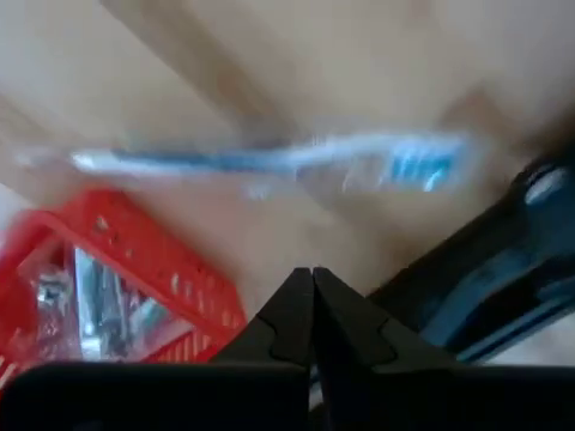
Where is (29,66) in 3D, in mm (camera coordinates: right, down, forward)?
(-95, -55, 139)

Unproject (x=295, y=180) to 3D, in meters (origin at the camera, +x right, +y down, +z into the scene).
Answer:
(0.003, -0.015, 0.171)

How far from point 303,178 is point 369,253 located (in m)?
0.053

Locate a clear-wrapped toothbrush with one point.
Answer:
(249, 162)

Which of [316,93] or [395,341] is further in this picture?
[316,93]

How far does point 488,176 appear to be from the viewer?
7.01 inches

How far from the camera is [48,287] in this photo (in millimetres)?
179

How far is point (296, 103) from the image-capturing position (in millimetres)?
155

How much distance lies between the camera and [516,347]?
0.207 m

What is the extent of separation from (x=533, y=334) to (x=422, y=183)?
10.2 cm

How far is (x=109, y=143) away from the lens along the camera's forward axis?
157 mm

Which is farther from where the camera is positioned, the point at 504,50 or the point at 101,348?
the point at 101,348

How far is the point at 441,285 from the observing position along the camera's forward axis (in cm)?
18.6

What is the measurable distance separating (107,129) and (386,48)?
113 millimetres

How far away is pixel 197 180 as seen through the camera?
0.169m

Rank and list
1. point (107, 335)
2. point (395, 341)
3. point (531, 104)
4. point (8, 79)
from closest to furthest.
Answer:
1. point (395, 341)
2. point (8, 79)
3. point (531, 104)
4. point (107, 335)

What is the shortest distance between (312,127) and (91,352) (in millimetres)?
149

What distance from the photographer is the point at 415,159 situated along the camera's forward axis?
0.534 ft
